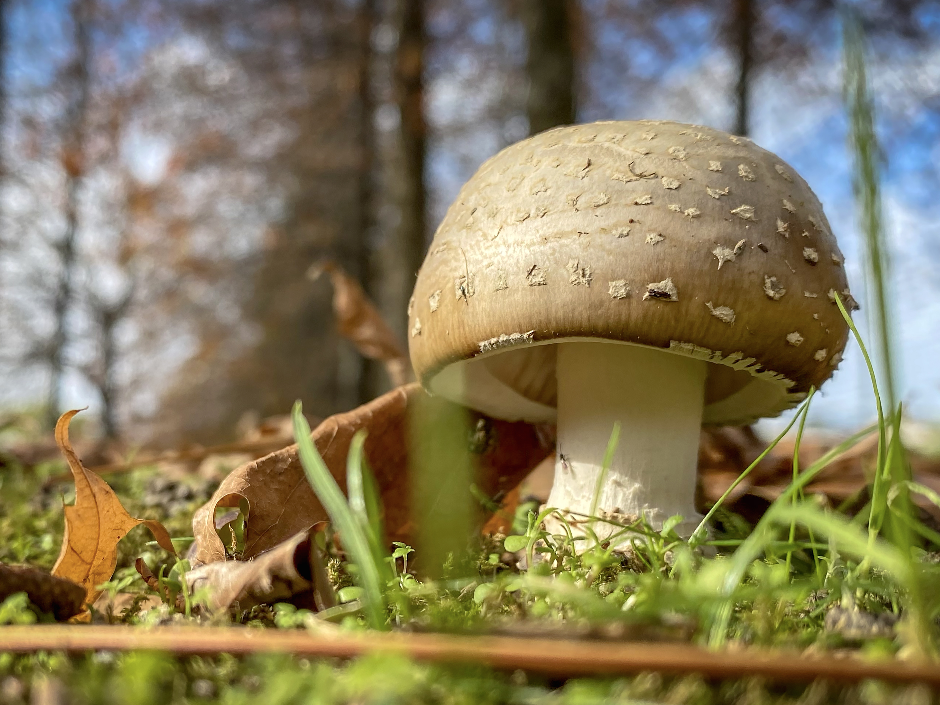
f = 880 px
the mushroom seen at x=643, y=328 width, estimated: 7.9 cm
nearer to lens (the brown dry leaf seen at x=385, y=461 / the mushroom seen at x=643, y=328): The mushroom
